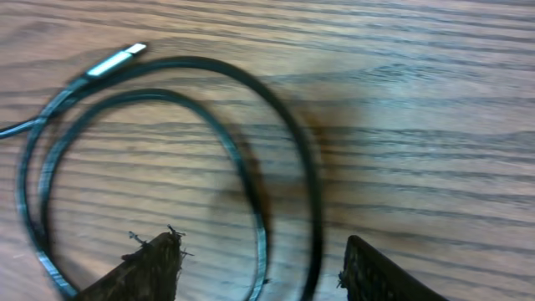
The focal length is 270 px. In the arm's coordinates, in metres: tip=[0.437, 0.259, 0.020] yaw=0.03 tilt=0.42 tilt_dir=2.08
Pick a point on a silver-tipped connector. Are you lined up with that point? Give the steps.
Silver-tipped connector: at (125, 55)
Where the gripper would land: (276, 224)
Error right in the image ≈ -0.076 m
Error up in the image ≈ 0.078 m
Image right, in the arm's axes = (cos(yaw), sin(yaw)) = (cos(0.03), sin(0.03)) = (1.000, 0.030)
Image up, in the arm's axes = (-sin(yaw), cos(yaw)) = (-0.030, 1.000)
Move = error right × image right + error up × image up = -0.076 × (1.000, 0.030) + 0.078 × (-0.030, 1.000) = (-0.078, 0.076) m
Target = tip + move = (0.437, 0.259) + (-0.078, 0.076) = (0.359, 0.335) m
Length of the move = √((-0.078)² + 0.076²) = 0.109 m
Lined up (within 0.02 m)? 0.109 ≥ 0.02, so no
